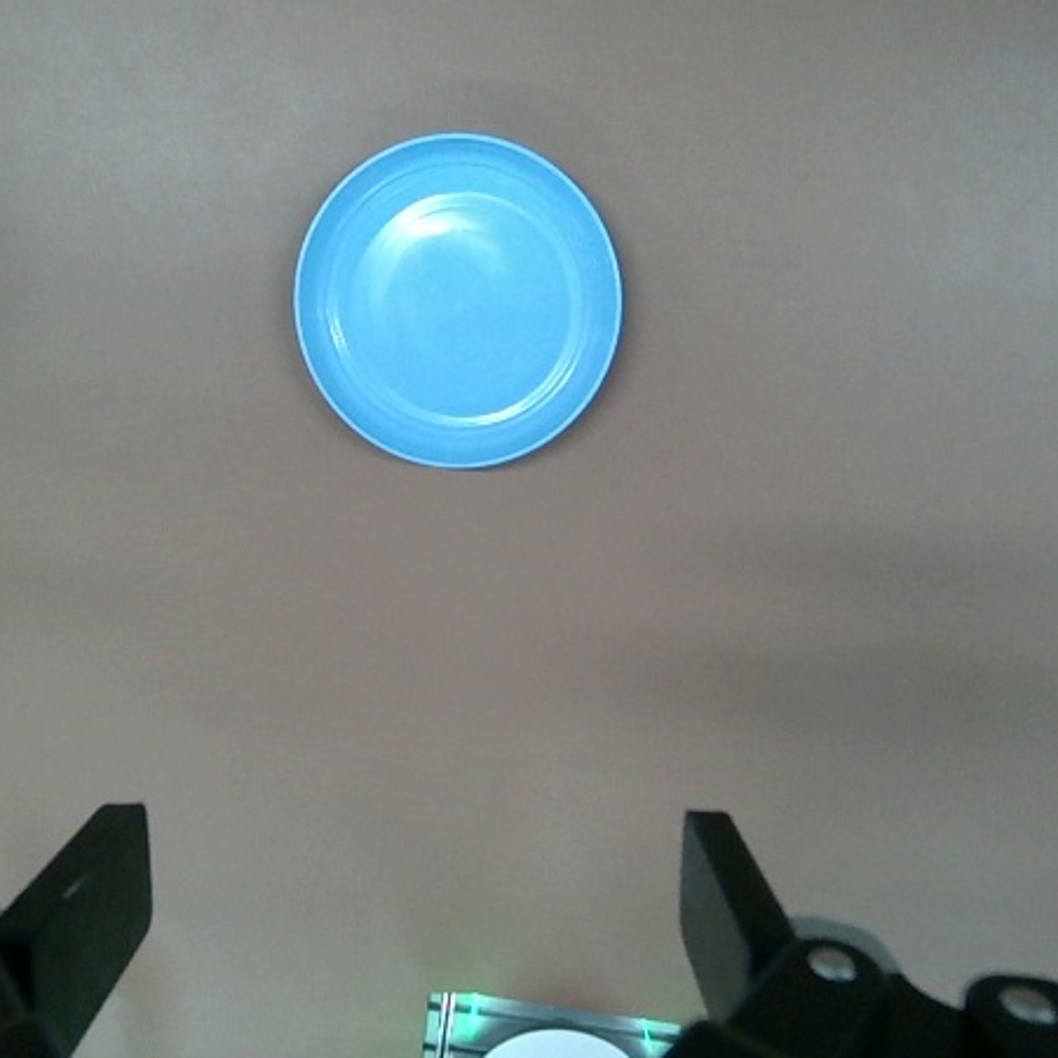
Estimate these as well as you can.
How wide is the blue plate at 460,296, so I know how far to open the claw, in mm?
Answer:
about 197 mm
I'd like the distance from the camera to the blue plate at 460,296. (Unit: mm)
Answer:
about 558 mm
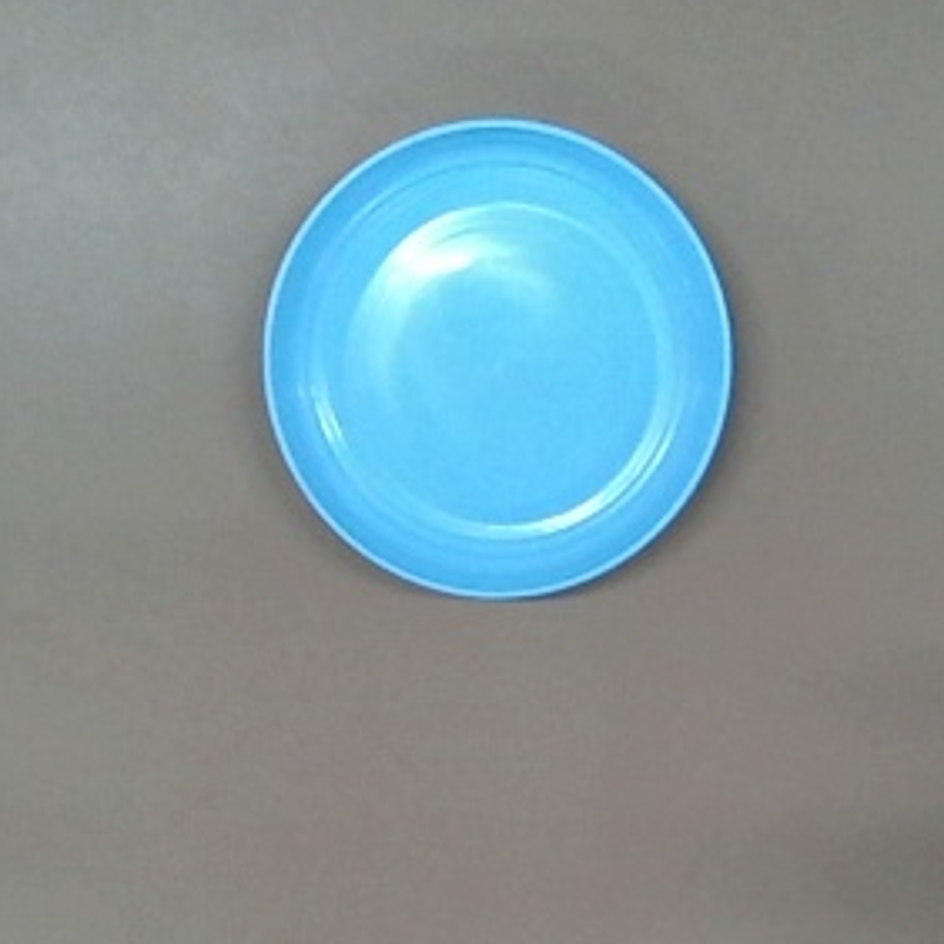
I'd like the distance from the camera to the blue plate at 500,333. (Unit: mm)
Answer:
about 557 mm
